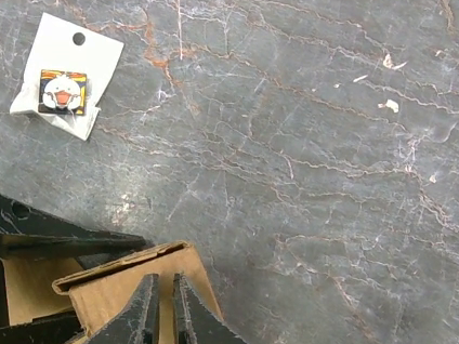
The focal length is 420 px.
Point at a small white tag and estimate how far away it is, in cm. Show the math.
Position in the image: (56, 51)
Opposite edges: (49, 121), (84, 28)
Size in pixels = √((84 - 49)² + (121 - 28)²) = 99 px
Actual size ≈ 6.1 cm
Distance from the camera = focal length · actual size / size in pixels = 420 · 6.1 / 99 = 25.9 cm
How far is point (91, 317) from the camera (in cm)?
15.3
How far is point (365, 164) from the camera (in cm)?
23.2
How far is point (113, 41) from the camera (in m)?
0.26
